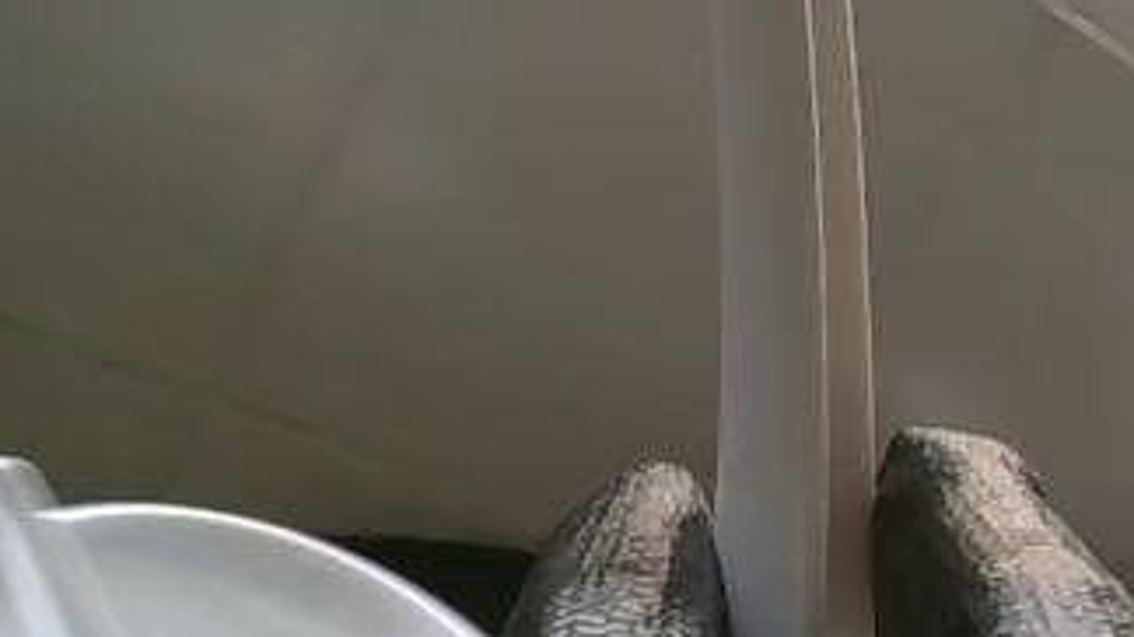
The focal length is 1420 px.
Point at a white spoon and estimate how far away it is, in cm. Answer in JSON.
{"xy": [782, 103], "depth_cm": 9.0}
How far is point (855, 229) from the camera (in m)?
0.092
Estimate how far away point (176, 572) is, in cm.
28.6
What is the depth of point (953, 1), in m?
0.451
